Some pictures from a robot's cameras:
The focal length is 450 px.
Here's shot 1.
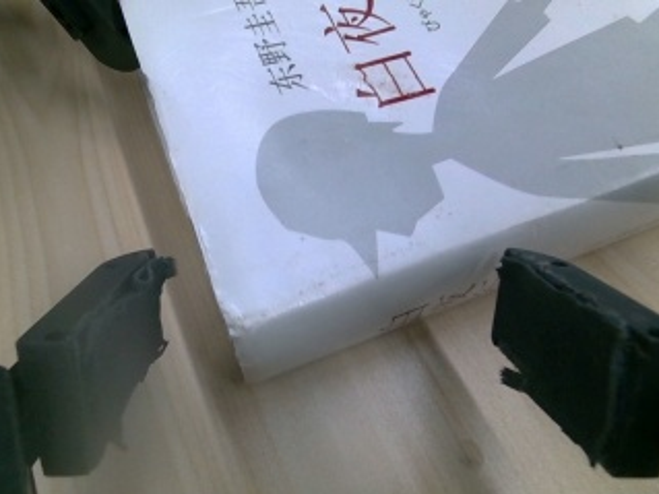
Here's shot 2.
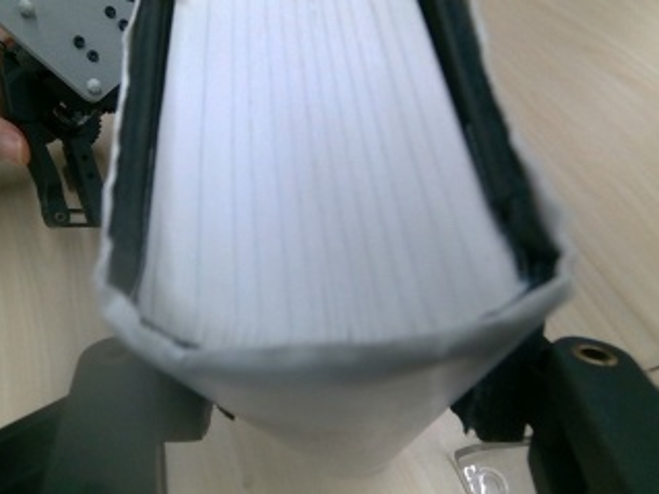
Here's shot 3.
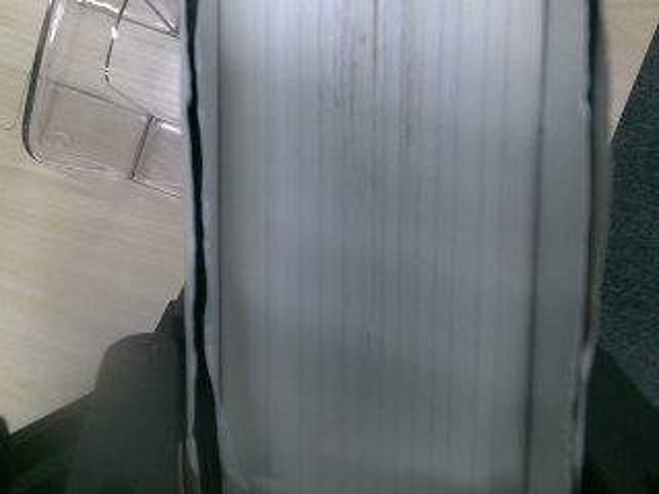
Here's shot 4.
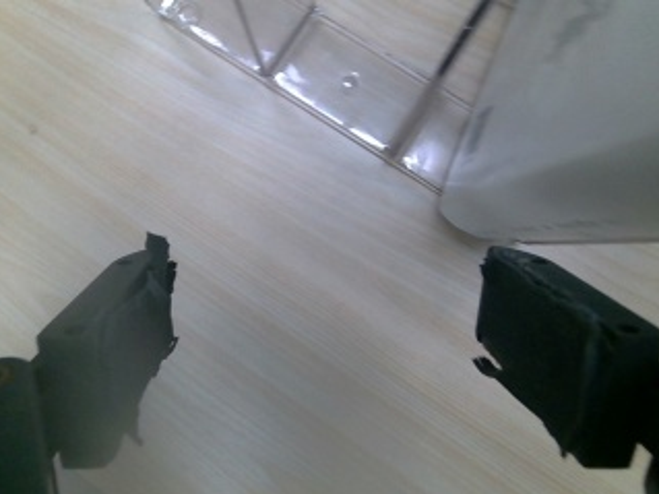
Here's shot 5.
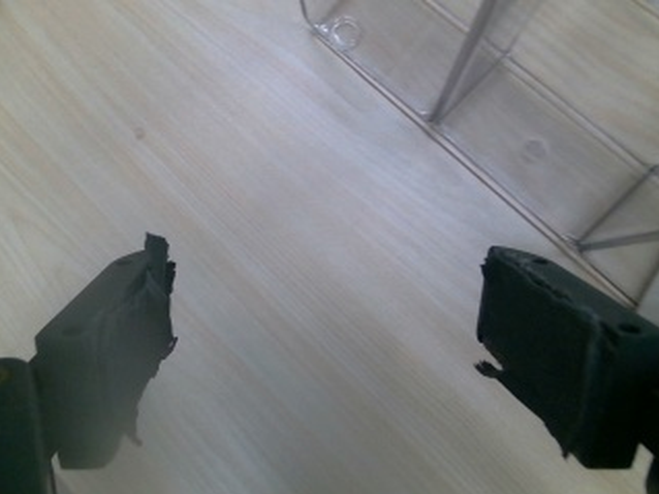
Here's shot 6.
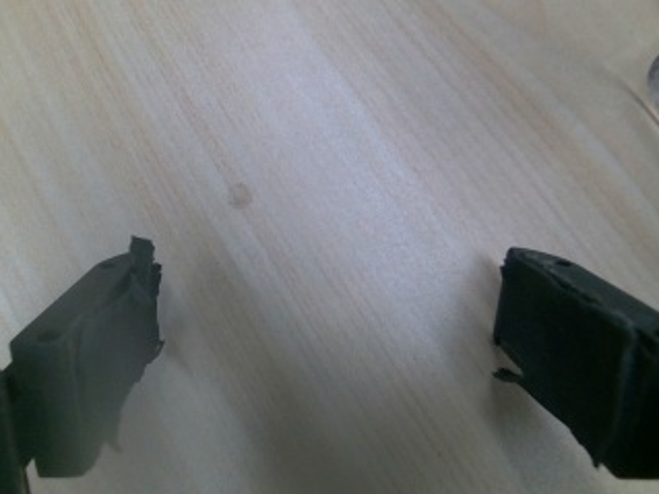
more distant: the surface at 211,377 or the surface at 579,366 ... The surface at 211,377
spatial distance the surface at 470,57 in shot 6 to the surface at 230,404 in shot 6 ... 10.4 centimeters
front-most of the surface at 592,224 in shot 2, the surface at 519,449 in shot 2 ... The surface at 519,449 in shot 2
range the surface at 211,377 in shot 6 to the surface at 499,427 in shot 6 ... 6.5 centimeters
